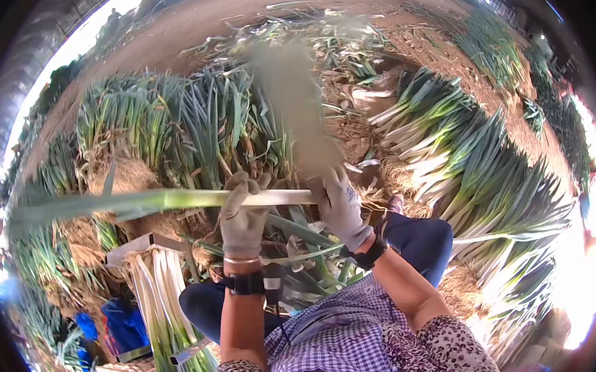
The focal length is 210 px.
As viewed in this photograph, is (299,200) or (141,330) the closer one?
(299,200)

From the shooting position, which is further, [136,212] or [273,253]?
[273,253]

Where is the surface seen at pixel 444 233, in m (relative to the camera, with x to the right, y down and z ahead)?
(0.379, 0.120, 0.432)

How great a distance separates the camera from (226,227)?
1.000ft

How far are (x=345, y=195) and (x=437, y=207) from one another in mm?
809

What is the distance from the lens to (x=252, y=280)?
0.307 metres

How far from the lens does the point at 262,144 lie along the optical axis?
3.146ft

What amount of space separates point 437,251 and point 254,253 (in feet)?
1.440

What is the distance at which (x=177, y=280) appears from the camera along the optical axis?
1.866 feet

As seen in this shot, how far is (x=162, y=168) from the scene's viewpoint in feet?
2.805

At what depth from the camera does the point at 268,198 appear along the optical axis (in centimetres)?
34.0

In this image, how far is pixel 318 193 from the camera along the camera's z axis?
1.150 feet

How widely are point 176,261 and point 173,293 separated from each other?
0.117m

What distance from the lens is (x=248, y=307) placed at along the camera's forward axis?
28.7cm

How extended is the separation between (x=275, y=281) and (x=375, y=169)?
2.691ft

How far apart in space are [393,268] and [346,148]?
76.3 cm

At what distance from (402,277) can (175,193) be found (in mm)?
389

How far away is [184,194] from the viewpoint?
287mm

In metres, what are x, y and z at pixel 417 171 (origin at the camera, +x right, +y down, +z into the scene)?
(0.582, -0.075, 0.901)

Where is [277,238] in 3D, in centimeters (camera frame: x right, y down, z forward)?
(-7.6, 19.4, 75.0)

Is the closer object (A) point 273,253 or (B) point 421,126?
(A) point 273,253
